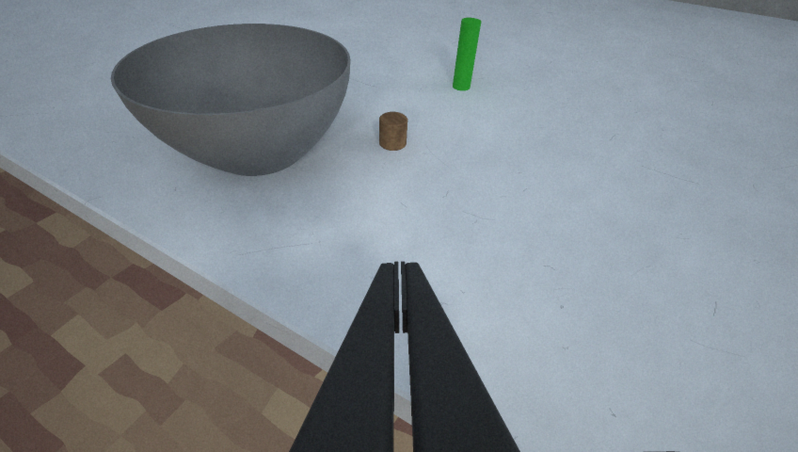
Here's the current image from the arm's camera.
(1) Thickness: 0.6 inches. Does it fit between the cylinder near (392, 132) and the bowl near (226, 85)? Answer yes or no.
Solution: Yes
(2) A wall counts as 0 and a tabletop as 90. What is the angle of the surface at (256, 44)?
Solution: Approx. 14 degrees
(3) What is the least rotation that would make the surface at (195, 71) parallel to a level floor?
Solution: Approx. 67 degrees
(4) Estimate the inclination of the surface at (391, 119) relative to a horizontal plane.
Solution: Approx. 0 degrees
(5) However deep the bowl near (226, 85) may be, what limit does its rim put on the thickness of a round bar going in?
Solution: Approx. 5.8 inches
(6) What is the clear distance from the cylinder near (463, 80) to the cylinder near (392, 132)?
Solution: Approx. 4.5 inches
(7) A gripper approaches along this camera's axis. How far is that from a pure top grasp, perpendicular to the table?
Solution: Approx. 46 degrees
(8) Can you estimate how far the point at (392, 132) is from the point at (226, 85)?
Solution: Approx. 5.8 inches
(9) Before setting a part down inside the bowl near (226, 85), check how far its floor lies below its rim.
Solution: Approx. 2.7 inches
